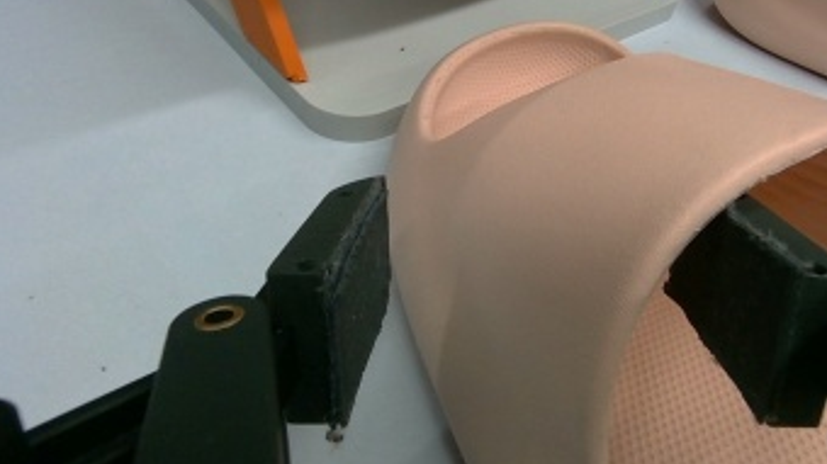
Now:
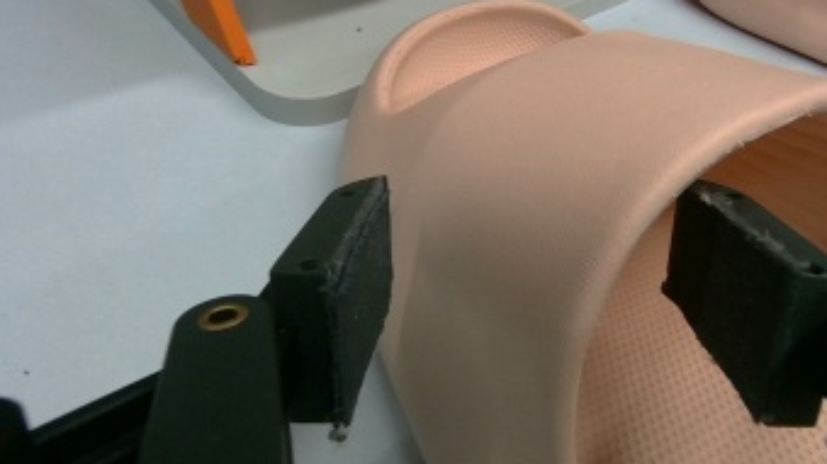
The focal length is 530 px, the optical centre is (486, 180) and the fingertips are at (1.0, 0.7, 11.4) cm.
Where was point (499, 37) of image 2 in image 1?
[541, 60]
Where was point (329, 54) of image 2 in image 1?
[375, 73]
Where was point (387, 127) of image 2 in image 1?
[429, 154]
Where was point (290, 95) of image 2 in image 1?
[339, 112]
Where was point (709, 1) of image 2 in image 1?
[740, 25]
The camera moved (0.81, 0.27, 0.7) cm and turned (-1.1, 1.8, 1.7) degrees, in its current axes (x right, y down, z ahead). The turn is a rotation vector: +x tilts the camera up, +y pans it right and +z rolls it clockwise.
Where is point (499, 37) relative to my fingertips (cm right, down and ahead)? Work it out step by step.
In image 1: (541, 60)
Lens distortion: small
Corrected for the turn = (541, 60) rotated by (1.1, -1.8, -1.7) degrees = (521, 48)
Parallax in x = 521 - 499 = 22 px
Pixels from centre = 521 - 486 = 35 px
Depth = (focal length × move right - pixels from centre × move ahead) / parallax = (530 × 0.81 - 35 × 0.7) / 22 = (429.3 - 24.5) / 22 = 404.8 / 22 = 18.4 cm
Right of the camera = (x - centre x) × depth / focal length = (499 - 486) × 18.4 / 530 = 0.5 cm
Down from the camera = (y - centre y) × depth / focal length = (37 - 180) × 18.4 / 530 = -5.0 cm
From the fingertips = (right, down, depth) - fingertips = (0.5, -5.0, 18.4) - (1.0, 0.7, 11.4) = (-0.5, -5.7, 7.0) cm
Between the fingers? no
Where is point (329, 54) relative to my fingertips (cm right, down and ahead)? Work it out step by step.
In image 1: (375, 73)
Lens distortion: small
Corrected for the turn = (375, 73) rotated by (1.1, -1.8, -1.7) degrees = (354, 65)
Parallax in x = 354 - 329 = 25 px
Pixels from centre = 354 - 486 = -132 px
Depth = (focal length × move right - pixels from centre × move ahead) / parallax = (530 × 0.81 - (-132) × 0.7) / 25 = (429.3 - (-92.4)) / 25 = 521.7 / 25 = 20.9 cm
Right of the camera = (x - centre x) × depth / focal length = (329 - 486) × 20.9 / 530 = -6.2 cm
Down from the camera = (y - centre y) × depth / focal length = (54 - 180) × 20.9 / 530 = -5.0 cm
From the fingertips = (right, down, depth) - fingertips = (-6.2, -5.0, 20.9) - (1.0, 0.7, 11.4) = (-7.2, -5.7, 9.5) cm
Between the fingers? no
